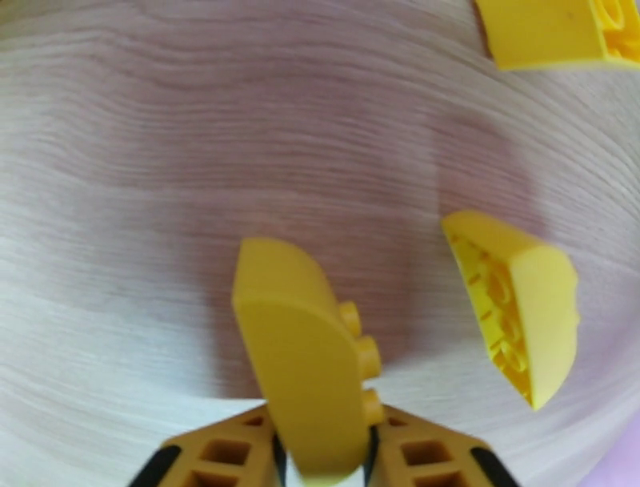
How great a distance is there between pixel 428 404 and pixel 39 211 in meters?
0.14

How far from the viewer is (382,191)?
0.08 metres

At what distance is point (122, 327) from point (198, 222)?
40mm

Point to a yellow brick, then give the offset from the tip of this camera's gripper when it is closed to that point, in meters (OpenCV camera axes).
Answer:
(300, 352), offset (-0.006, -0.030, -0.032)

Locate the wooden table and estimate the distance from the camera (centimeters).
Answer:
(160, 160), 7.0 centimeters

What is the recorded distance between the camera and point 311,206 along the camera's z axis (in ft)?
0.26

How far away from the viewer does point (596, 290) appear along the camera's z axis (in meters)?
0.11

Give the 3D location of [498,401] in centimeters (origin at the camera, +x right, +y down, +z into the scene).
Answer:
(7.8, 6.7, 12.2)

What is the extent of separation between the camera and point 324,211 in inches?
3.18

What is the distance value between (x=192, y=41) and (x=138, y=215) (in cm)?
4.4

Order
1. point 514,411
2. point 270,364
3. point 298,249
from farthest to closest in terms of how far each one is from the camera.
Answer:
point 514,411
point 298,249
point 270,364

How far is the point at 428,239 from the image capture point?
0.289 ft

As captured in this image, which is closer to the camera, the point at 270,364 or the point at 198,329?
the point at 270,364

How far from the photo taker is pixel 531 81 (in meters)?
0.08

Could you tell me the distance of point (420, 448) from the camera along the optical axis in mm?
69

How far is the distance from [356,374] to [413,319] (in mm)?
42

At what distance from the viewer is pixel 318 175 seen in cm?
7.8

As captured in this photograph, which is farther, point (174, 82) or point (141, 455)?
point (141, 455)

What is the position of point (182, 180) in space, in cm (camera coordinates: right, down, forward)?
(-3.3, -1.6, 7.3)
